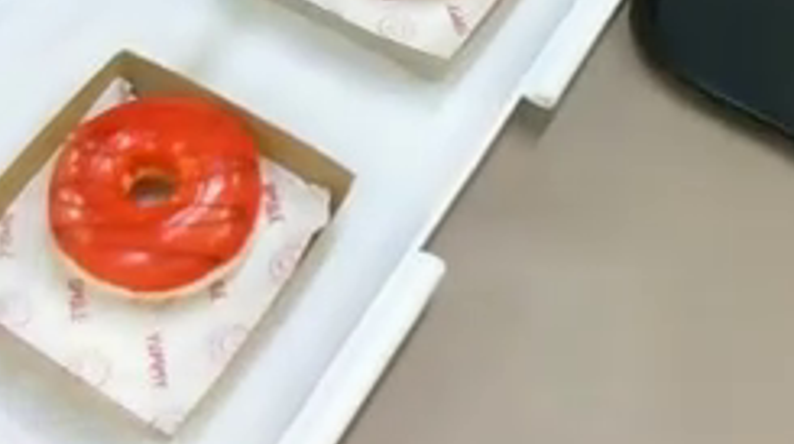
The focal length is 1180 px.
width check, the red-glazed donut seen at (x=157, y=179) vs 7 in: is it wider no
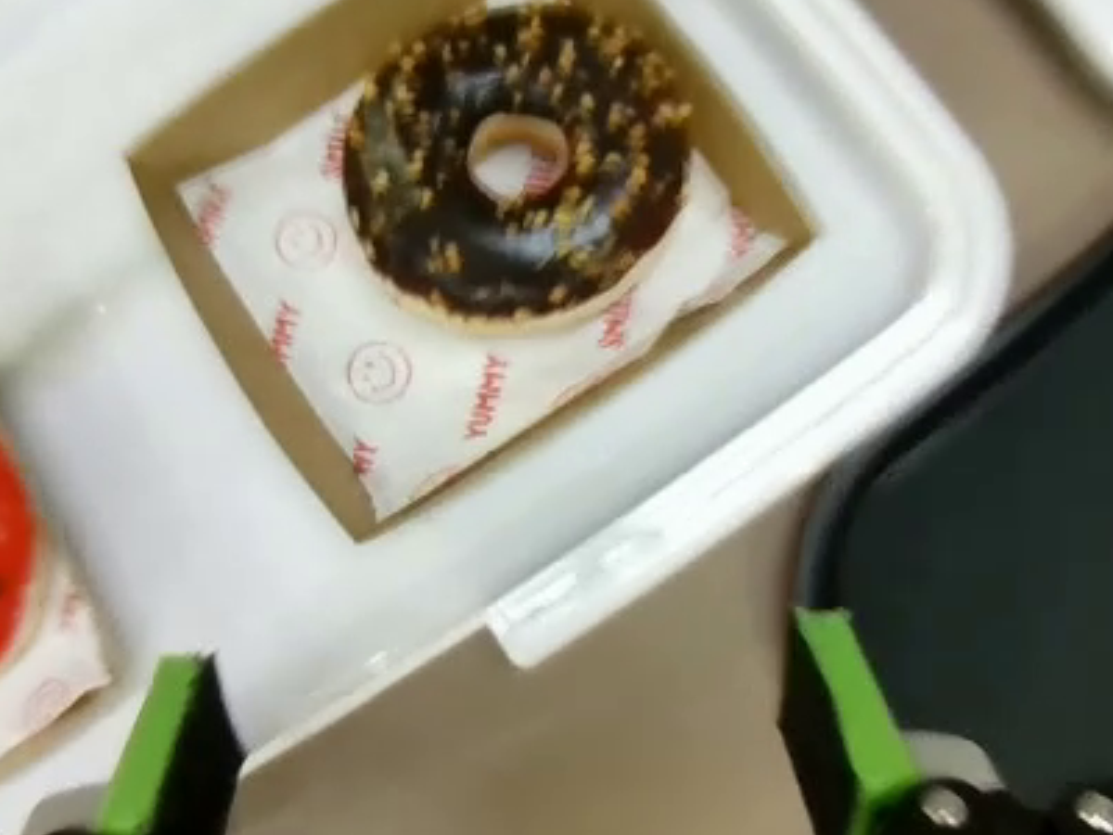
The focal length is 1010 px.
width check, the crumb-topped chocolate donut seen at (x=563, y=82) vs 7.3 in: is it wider no
